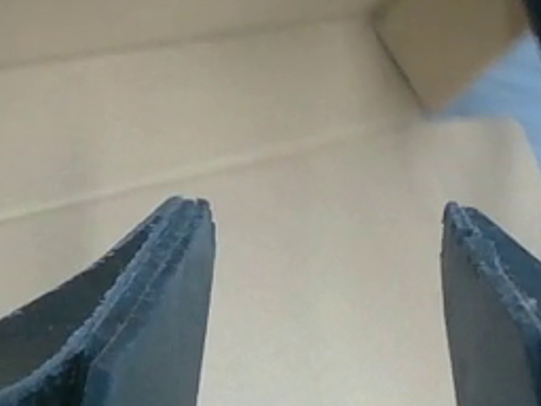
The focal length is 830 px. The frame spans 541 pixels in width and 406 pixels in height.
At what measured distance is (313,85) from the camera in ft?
1.25

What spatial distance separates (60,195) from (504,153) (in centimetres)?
23.2

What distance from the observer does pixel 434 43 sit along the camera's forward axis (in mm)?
381

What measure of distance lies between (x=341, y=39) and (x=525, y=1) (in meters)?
0.10

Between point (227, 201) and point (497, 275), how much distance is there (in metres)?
0.24

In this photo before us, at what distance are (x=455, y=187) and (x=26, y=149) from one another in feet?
0.67

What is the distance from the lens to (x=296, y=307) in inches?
13.64

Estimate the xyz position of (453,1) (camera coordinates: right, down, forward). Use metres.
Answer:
(0.081, -0.090, 0.358)

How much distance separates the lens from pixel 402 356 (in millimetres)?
363

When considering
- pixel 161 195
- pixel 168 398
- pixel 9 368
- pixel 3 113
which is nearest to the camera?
pixel 9 368

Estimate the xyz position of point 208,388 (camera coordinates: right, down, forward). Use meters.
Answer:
(-0.022, 0.068, 0.320)

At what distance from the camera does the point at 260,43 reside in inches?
14.67

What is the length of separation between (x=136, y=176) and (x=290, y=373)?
9.8 centimetres

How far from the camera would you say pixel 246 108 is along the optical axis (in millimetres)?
360

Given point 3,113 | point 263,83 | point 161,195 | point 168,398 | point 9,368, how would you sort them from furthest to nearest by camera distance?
point 263,83 > point 161,195 > point 3,113 > point 168,398 > point 9,368

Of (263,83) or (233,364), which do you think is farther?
(263,83)

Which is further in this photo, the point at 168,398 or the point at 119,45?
the point at 119,45

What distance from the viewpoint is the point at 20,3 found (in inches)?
10.21

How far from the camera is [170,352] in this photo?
0.12 m

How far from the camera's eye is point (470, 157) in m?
0.42

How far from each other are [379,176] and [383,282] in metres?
0.05

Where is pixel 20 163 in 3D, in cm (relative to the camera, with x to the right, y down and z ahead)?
(-9.0, -1.5, 31.0)

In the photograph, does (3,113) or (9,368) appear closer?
(9,368)
